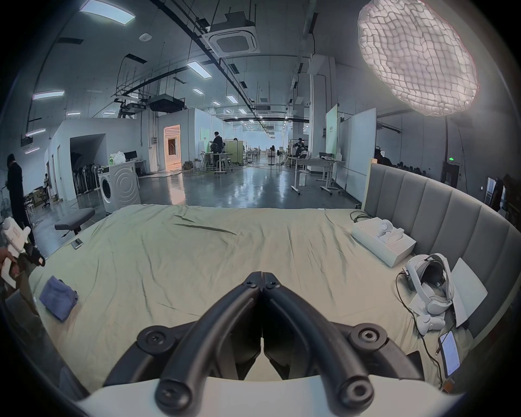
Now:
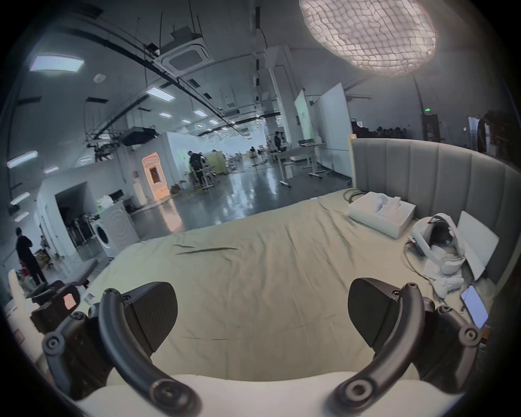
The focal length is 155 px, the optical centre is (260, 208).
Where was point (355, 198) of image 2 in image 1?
[360, 219]
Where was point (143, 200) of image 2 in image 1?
[154, 167]
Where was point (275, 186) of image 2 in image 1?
[284, 189]
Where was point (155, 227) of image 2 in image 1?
[159, 195]
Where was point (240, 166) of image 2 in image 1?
[255, 161]
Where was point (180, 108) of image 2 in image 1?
[214, 89]
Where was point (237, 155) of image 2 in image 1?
[255, 150]
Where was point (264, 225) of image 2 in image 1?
[268, 220]
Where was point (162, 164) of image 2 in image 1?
[181, 138]
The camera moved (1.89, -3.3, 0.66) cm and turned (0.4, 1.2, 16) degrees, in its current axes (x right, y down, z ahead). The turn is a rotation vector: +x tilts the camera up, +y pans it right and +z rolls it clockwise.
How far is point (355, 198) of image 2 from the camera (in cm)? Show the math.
Same point in image 1: (360, 219)
Lens distortion: too large to triangulate
Depth by eye ~ 86.0 cm
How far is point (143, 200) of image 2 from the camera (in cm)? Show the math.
Same point in image 1: (154, 167)
Lens distortion: too large to triangulate
Depth by eye ~ 608.0 cm
